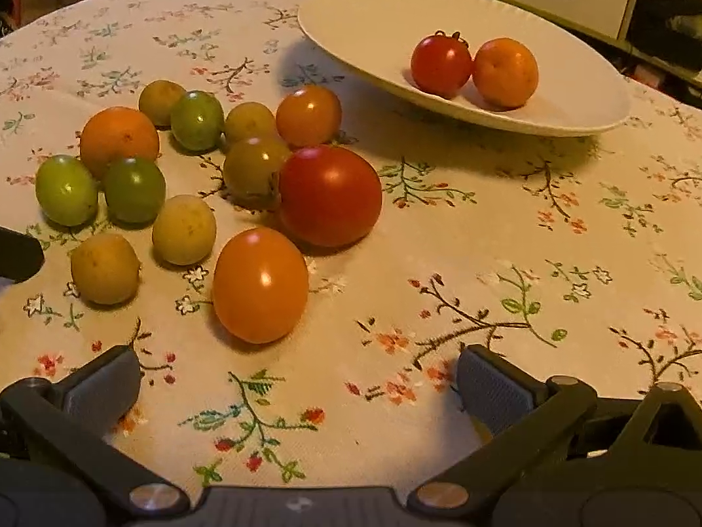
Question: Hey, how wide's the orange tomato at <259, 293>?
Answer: 30 mm

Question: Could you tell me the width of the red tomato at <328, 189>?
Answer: 38 mm

